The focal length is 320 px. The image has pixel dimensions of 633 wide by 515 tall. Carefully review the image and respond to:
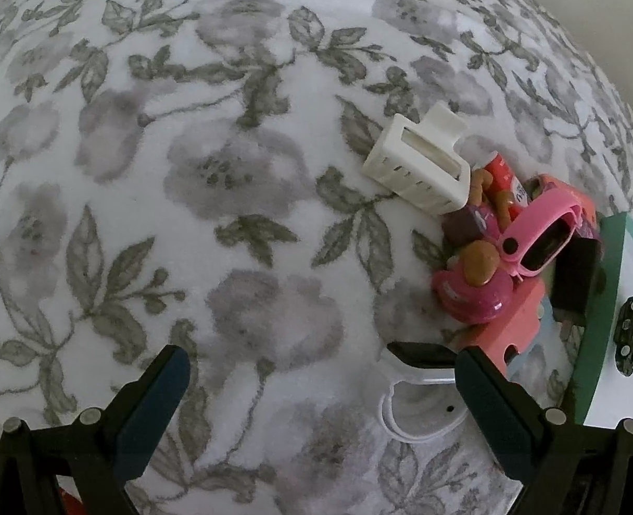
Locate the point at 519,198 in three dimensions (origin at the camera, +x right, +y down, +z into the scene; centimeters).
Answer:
(12.4, -3.6, 16.6)

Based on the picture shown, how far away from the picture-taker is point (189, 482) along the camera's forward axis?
0.13m

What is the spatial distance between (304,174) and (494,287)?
0.364ft

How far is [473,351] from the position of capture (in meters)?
0.10

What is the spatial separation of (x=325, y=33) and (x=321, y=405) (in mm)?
229

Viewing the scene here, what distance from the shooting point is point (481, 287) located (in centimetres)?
13.6

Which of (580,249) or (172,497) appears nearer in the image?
(172,497)

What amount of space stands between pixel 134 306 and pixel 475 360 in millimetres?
150

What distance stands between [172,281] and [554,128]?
1.046ft

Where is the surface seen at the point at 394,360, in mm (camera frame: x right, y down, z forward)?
(35, 46, 136)

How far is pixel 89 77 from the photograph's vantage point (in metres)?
0.15

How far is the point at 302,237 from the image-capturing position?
158 mm

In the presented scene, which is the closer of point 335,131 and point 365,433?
point 365,433

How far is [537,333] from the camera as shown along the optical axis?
15.8 cm

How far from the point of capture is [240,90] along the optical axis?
0.16 m

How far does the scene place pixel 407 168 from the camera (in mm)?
144

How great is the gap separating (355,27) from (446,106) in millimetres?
86

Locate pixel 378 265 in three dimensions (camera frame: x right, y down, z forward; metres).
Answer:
(0.032, 0.004, 0.163)

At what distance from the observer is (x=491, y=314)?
141 millimetres

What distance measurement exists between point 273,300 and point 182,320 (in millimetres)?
46
